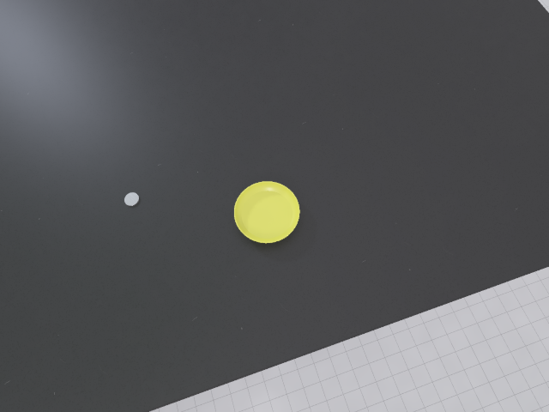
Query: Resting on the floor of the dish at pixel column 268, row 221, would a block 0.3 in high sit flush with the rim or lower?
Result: Yes.
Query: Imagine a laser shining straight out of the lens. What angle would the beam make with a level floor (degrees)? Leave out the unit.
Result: 68
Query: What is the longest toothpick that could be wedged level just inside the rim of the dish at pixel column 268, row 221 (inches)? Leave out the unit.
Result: 3.1
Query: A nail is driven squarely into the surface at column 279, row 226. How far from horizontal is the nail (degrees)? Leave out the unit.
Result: 90
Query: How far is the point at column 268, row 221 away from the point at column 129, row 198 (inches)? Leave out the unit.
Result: 7.2
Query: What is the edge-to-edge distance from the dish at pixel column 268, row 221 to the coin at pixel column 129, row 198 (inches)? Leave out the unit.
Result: 5.0
